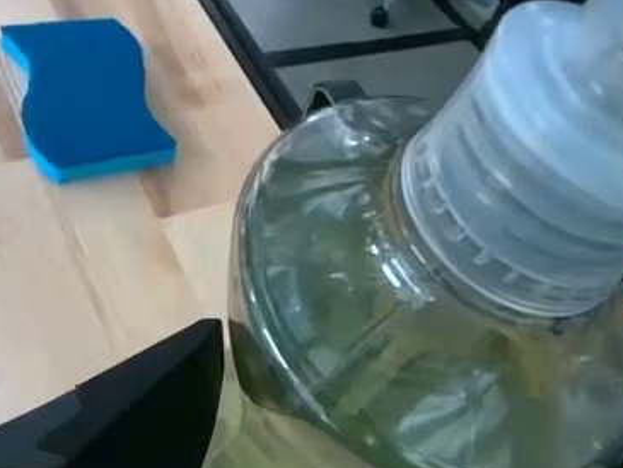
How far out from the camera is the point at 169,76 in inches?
14.01

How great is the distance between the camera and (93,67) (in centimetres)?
32.3

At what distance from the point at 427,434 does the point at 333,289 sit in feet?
0.074

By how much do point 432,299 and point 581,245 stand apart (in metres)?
0.019

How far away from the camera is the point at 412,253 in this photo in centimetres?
7.0

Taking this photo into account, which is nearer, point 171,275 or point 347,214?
point 347,214

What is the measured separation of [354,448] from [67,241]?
238 millimetres

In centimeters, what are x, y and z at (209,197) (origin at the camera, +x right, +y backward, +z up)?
(-5.6, -31.3, 2.0)

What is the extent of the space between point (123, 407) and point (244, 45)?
1.170 feet

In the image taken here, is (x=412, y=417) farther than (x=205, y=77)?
No

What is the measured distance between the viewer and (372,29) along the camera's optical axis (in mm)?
1932

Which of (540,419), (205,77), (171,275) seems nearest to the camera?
(540,419)

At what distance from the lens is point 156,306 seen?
0.269m

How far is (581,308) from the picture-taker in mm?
67

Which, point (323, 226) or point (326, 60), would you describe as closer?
point (323, 226)

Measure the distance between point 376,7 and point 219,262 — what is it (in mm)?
1917

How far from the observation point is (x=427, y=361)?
0.070 m

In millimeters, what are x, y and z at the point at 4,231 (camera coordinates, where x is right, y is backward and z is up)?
(-144, -270, 1)

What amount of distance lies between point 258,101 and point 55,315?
0.184 meters

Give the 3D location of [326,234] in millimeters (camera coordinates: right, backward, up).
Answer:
(2, -77, 0)

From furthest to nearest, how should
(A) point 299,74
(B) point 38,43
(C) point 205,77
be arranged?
(A) point 299,74
(C) point 205,77
(B) point 38,43

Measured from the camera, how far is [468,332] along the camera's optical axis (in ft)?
0.225

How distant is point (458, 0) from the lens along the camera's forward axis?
217.8 cm
